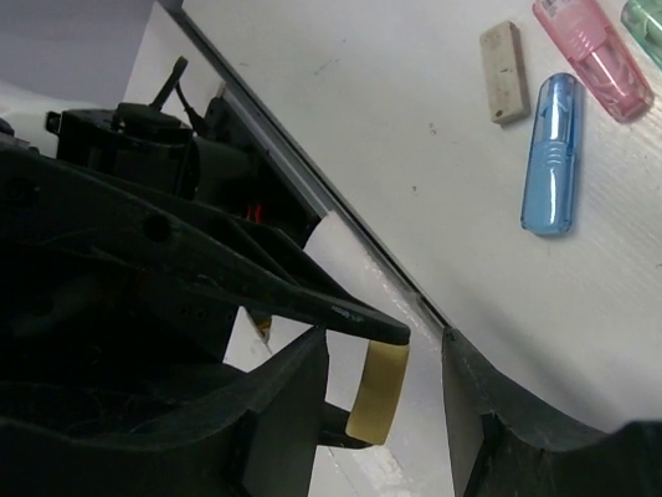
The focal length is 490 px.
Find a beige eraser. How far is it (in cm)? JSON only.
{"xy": [499, 44], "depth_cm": 27.6}
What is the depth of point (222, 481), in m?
0.066
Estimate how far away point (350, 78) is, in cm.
36.6
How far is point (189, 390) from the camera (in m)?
0.148
